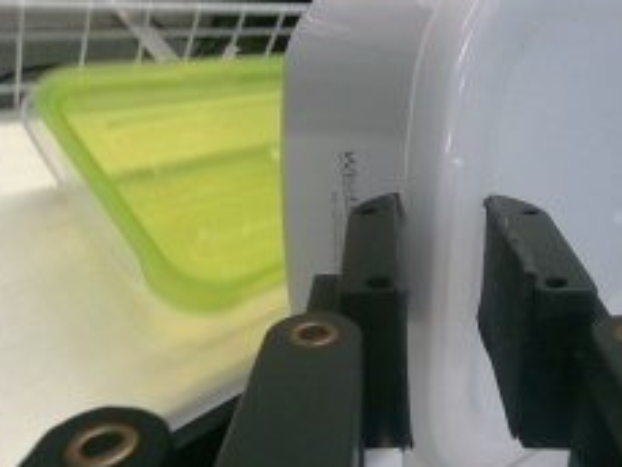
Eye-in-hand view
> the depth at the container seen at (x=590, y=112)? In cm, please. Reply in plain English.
I'd say 13.3 centimeters.
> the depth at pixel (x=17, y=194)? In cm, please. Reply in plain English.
I'd say 25.2 centimeters.
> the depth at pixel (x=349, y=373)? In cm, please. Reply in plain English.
I'd say 6.5 centimeters.
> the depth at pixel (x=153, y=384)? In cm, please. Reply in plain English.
I'd say 21.4 centimeters.
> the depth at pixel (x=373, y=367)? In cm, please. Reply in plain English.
I'd say 7.9 centimeters.
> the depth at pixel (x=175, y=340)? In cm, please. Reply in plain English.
I'd say 22.9 centimeters.
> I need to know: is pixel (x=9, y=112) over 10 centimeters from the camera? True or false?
true
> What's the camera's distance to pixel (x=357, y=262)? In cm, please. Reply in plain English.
Estimated at 8.6 centimeters.
